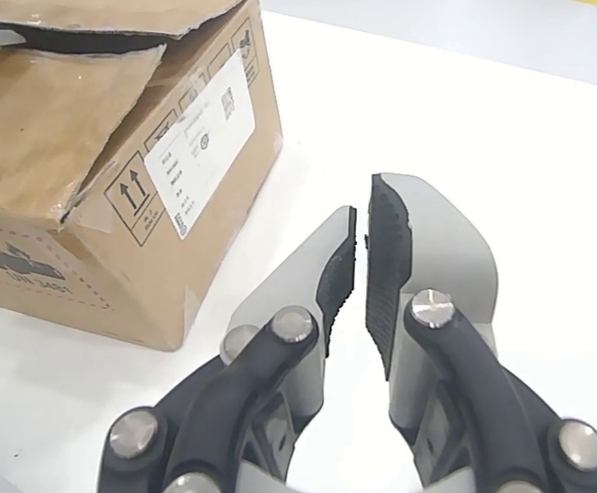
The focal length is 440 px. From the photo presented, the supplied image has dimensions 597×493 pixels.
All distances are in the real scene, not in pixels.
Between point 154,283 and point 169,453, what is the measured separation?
9.34 inches

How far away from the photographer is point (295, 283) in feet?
0.331

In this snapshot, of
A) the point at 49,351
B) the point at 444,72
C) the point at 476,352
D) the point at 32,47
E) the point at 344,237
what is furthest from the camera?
the point at 444,72

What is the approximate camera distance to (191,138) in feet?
0.976

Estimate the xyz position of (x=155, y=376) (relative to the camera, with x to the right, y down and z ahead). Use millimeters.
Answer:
(-104, 95, 349)

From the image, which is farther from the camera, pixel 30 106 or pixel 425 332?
pixel 30 106

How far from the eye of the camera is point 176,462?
69mm

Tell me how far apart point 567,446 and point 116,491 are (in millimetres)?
68

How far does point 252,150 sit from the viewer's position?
1.260ft

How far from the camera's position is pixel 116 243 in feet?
0.851

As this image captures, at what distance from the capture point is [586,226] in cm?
36.7

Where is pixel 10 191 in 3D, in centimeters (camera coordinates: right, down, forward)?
(-14.0, -2.7, 23.2)

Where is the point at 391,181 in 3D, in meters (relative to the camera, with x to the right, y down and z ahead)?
(0.024, -0.017, 0.115)

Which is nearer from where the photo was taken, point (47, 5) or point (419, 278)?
point (419, 278)

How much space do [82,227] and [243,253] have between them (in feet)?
0.581

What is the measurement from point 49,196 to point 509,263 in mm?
328

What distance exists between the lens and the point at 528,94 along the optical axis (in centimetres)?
47.3

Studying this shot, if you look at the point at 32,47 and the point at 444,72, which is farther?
the point at 444,72

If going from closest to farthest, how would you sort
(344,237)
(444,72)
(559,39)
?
(344,237) → (444,72) → (559,39)

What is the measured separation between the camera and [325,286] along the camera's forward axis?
0.103 meters

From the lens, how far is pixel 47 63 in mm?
279

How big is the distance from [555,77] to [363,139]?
26.4 centimetres

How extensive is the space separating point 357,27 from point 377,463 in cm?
179.0
